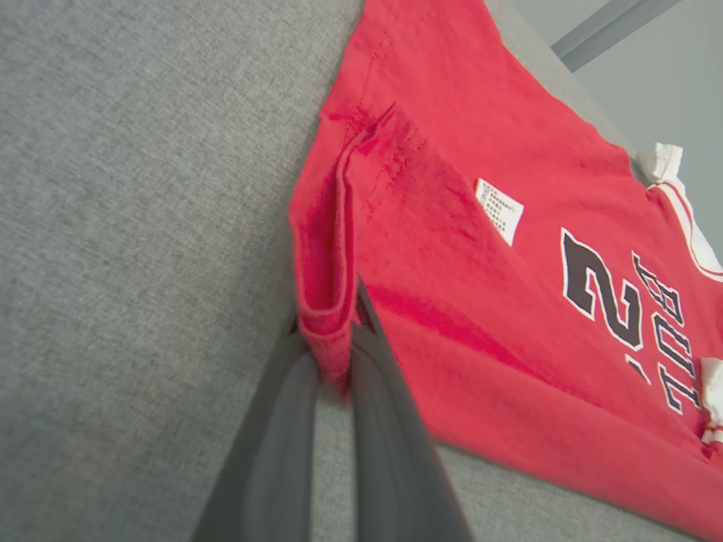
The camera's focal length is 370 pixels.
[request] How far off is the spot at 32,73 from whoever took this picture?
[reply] I'd say 8.3cm.
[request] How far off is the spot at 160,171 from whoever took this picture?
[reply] I'd say 9.7cm.
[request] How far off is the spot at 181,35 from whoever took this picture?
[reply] I'd say 10.8cm.
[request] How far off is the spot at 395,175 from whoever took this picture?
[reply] I'd say 13.5cm.
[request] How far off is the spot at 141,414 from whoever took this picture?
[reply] I'd say 8.6cm.
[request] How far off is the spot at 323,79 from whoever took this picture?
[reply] I'd say 13.6cm.
